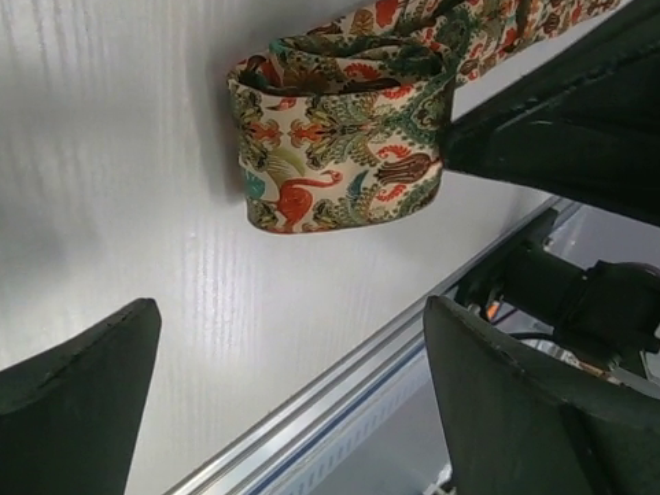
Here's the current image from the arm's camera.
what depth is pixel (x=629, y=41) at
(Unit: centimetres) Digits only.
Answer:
14.8
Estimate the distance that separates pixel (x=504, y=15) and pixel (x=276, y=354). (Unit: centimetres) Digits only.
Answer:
20.3
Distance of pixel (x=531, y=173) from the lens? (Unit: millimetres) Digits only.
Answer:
167
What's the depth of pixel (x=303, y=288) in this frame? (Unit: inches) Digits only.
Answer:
10.5
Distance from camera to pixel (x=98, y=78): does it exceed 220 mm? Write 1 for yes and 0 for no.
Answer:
0
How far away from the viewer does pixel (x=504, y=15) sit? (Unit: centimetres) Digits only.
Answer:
26.7
